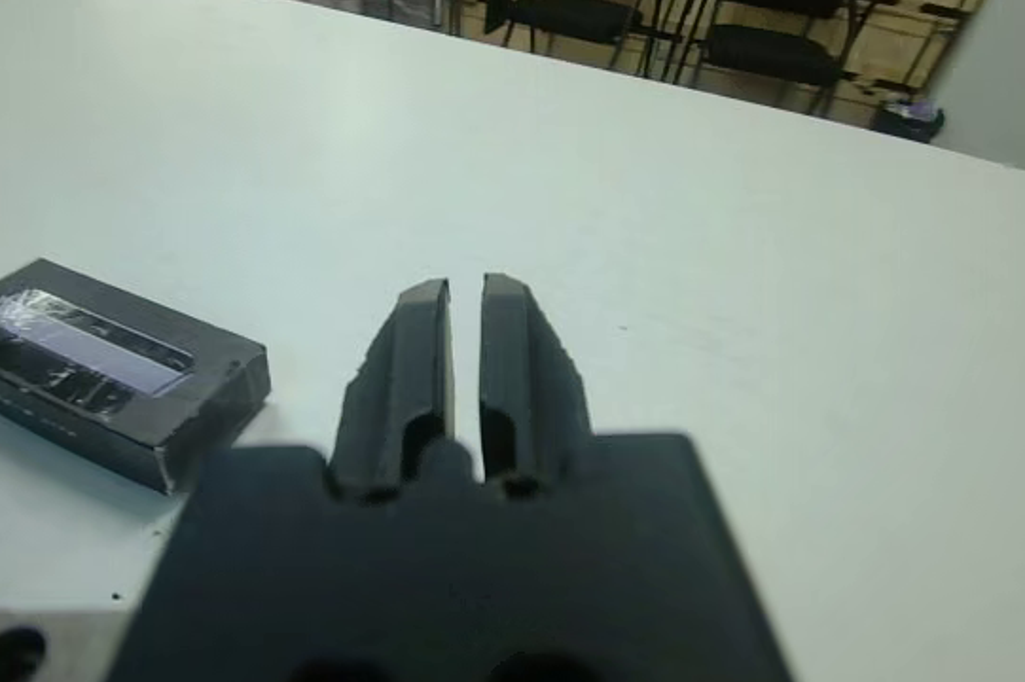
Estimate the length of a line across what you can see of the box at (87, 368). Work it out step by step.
Real size ~ 6.3 cm
Edge pixels: (57, 444), (118, 291)
Size in the image = sqrt((118 - 57)**2 + (444 - 291)**2) = 165 px
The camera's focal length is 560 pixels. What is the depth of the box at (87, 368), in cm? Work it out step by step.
Distance from the camera = focal length * real size / size in the image = 560 * 6.3 / 165 = 21.4 cm
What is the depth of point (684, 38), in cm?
235.6
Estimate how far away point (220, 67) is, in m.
0.526
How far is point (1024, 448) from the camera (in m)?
0.243
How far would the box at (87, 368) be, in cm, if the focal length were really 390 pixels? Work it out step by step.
Distance from the camera = focal length * real size / size in the image = 390 * 6.3 / 165 = 14.9 cm
